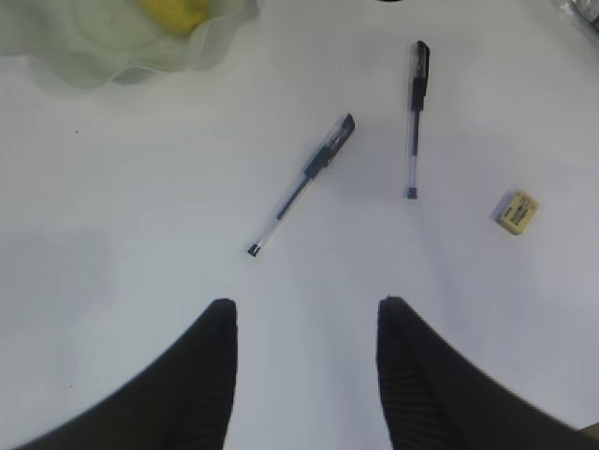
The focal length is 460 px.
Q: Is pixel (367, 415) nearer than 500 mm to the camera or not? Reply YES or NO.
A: YES.
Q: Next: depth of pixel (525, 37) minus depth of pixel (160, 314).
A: Around 88 mm, I think.
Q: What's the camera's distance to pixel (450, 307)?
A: It's roughly 383 mm from the lens.
